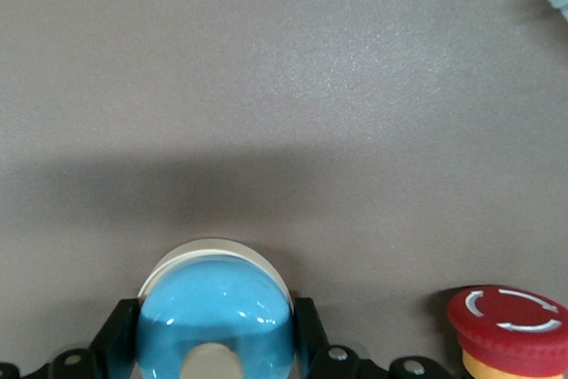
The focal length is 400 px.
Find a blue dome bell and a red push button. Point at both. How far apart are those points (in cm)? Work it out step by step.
Blue dome bell: pixel (216, 328), depth ≈ 12.8 cm
Red push button: pixel (513, 339), depth ≈ 12.0 cm
Offset in the image plane ≈ 9.1 cm
Depth offset = 12.8 − 12.0 = 0.8 cm
Distance = √(offset in the image plane² + depth offset²) = √(9.1² + 0.8²) = 9.1 cm
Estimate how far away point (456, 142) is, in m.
0.146
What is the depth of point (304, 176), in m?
0.152
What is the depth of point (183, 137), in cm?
15.4
